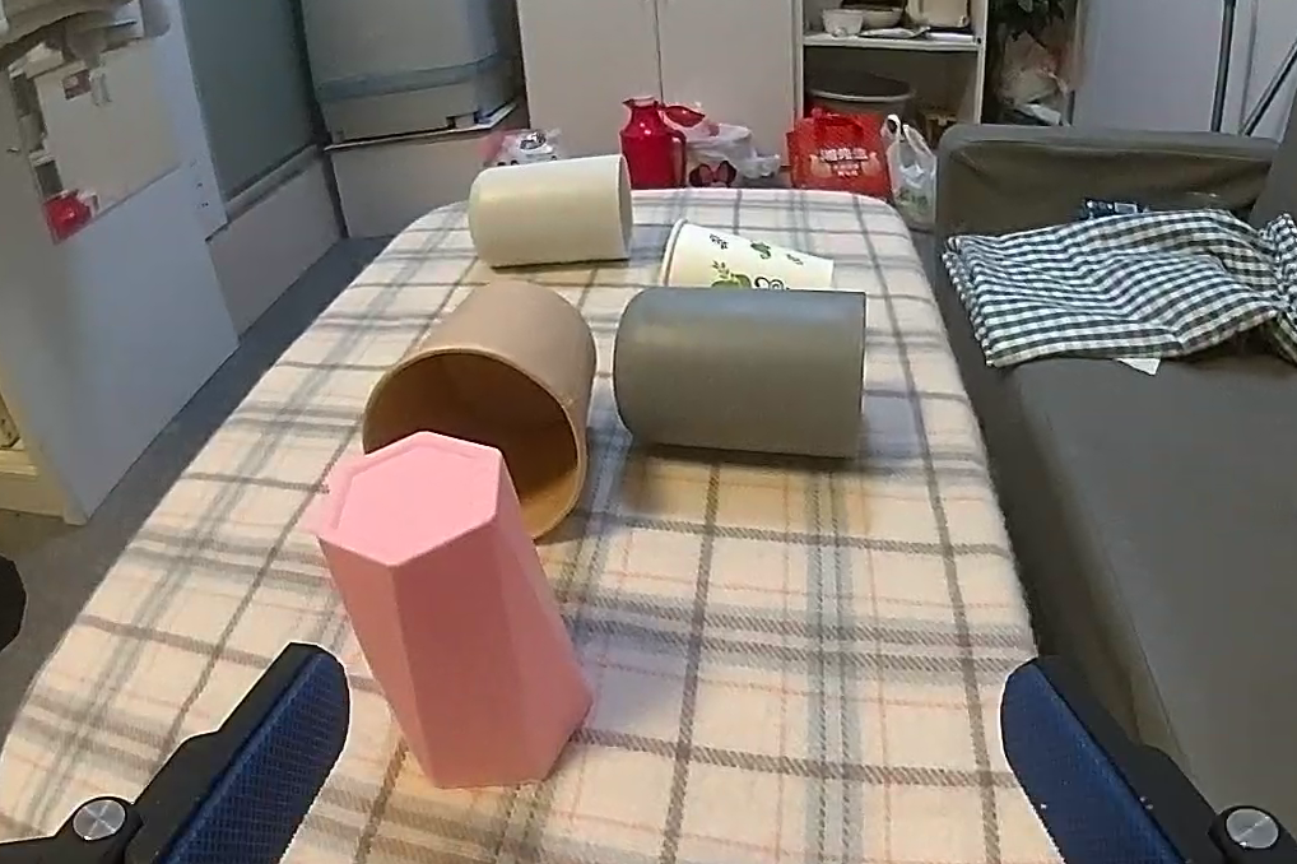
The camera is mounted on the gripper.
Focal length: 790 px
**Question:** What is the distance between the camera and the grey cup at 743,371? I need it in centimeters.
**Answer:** Approximately 31 centimeters.

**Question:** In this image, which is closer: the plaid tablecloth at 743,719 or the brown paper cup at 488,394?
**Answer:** The plaid tablecloth.

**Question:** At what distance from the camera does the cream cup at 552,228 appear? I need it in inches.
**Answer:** Approximately 19 inches.

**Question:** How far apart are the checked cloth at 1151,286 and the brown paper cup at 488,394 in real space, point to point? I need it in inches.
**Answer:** Approximately 31 inches.

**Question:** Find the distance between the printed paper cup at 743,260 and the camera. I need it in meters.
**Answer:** Approximately 0.38 meters.

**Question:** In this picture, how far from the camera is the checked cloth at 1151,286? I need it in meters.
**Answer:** Approximately 0.80 meters.

